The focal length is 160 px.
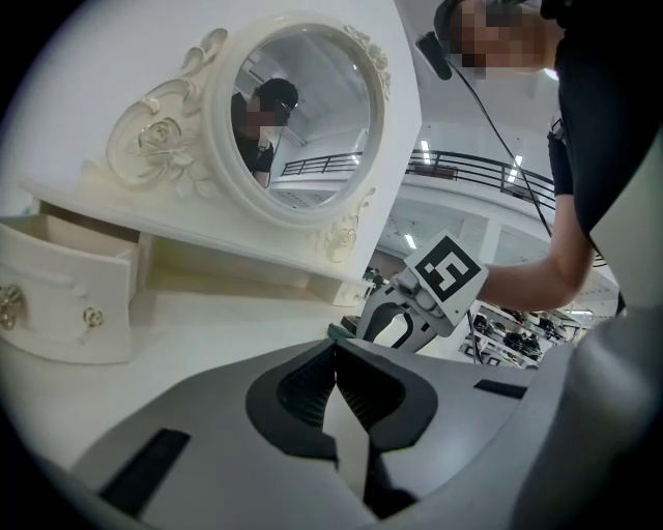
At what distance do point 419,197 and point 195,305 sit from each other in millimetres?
3133

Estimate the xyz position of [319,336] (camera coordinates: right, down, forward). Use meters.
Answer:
(-0.021, 0.119, 0.240)

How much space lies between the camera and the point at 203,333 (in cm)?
13.2

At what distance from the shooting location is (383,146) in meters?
0.493

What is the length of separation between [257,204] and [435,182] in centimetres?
300.3

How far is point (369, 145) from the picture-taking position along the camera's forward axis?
1.576 feet

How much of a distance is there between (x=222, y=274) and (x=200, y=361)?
0.222m

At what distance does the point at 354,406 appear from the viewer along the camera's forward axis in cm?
8.0

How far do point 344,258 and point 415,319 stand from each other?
39.0cm

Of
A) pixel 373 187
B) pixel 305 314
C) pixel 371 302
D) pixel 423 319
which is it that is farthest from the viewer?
pixel 373 187

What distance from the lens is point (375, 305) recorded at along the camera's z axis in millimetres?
220

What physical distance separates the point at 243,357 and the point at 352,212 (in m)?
0.488

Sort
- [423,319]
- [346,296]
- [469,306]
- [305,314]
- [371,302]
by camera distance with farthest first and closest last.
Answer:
[346,296] > [305,314] > [371,302] > [423,319] > [469,306]

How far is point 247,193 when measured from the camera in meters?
0.255

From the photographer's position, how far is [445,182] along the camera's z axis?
2115mm

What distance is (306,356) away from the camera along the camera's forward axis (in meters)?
0.079

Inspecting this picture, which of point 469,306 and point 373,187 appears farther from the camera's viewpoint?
point 373,187

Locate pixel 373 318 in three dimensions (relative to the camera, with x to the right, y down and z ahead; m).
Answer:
(0.059, 0.079, 0.216)

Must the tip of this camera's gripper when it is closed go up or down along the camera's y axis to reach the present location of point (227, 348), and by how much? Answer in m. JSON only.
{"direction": "down", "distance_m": 0.035}

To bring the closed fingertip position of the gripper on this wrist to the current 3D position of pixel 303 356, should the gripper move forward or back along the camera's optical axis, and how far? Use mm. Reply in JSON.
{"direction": "back", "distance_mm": 31}

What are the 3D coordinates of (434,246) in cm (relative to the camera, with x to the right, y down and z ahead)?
(11.4, -1.9, 15.7)

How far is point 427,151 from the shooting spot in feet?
8.455

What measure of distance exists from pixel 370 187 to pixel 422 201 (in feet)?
8.361

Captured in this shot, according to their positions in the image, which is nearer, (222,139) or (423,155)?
(222,139)

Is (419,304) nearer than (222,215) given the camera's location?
Yes

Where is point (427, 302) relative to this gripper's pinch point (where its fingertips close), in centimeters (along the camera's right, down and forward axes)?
(10.5, -0.6, 5.9)

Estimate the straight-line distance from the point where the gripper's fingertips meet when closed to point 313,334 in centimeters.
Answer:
14.7
